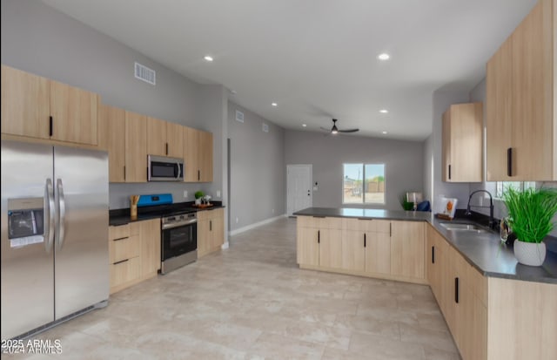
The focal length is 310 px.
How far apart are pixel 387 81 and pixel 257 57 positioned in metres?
1.95

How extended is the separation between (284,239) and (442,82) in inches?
177

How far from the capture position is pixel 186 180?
18.4ft

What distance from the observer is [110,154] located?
4.14 meters

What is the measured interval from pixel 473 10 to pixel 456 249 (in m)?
1.99

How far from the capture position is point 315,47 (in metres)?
3.85

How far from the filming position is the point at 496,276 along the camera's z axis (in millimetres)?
1932

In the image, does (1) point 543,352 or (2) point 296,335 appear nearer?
(1) point 543,352

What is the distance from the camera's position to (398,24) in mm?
3064

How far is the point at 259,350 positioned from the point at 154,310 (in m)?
1.39

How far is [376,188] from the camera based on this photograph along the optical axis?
1062cm

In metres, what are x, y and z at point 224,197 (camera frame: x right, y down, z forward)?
(-1.10, 0.35, 6.35)

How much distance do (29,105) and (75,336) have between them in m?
2.21

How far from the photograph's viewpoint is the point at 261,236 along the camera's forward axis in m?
7.52

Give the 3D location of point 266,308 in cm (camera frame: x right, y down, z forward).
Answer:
(-13, 142, 347)

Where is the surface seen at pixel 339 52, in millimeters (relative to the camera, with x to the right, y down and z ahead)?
(757, -1567, 3865)

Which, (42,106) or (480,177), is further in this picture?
(480,177)

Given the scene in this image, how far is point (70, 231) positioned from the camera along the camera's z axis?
3123mm

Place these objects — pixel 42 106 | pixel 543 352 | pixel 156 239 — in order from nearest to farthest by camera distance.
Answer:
pixel 543 352 < pixel 42 106 < pixel 156 239

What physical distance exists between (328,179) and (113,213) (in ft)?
25.2

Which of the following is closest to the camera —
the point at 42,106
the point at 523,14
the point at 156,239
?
the point at 523,14

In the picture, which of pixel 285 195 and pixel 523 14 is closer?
pixel 523 14

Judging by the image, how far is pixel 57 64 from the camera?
3789 millimetres
